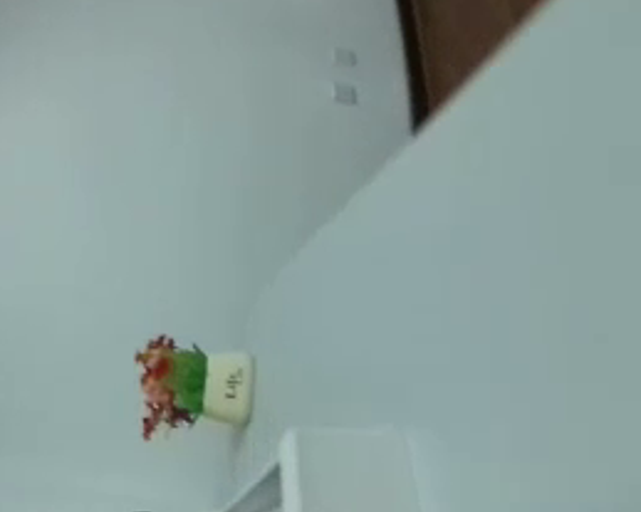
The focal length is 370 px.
**Question:** the spot at (105,498) further from lens than the spot at (342,117)
Return a boolean.
**Answer:** false

**Question:** Is the gap between the camera and the spot at (115,243) smaller than 8 feet? Return a boolean.
**Answer:** true

**Question:** How much farther from the viewer is the spot at (389,110) than the spot at (70,280)?
**Answer:** around 1.8 feet

**Question:** At what distance from the camera does the spot at (283,251) appear?
**Answer:** around 4.1 feet

**Question:** Quick one: depth of the spot at (394,92)?
**Answer:** around 5.1 feet

